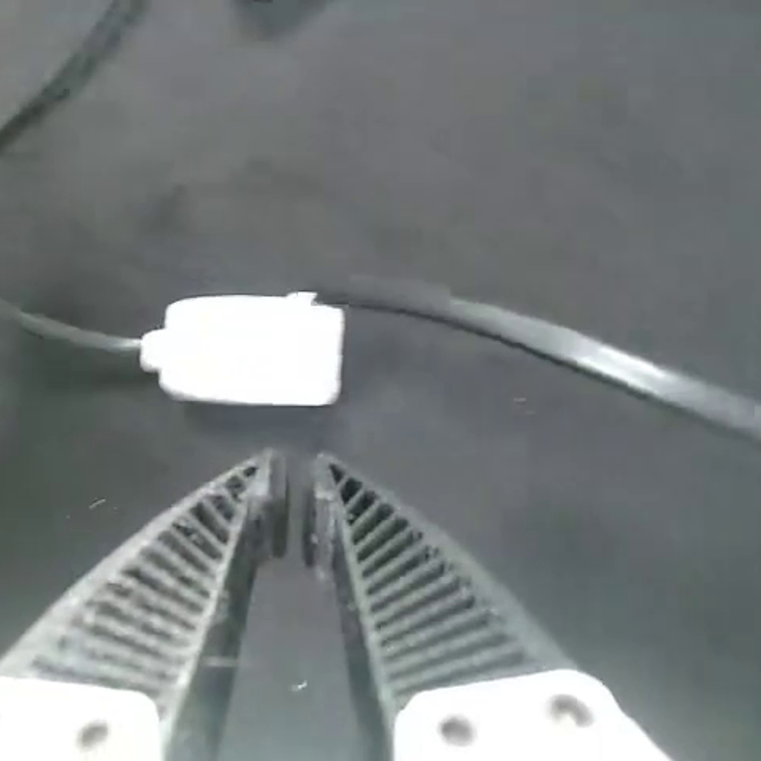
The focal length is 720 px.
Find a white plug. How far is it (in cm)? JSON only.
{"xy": [224, 349], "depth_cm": 20.8}
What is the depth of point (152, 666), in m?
0.085
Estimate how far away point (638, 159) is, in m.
0.233
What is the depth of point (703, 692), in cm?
20.0
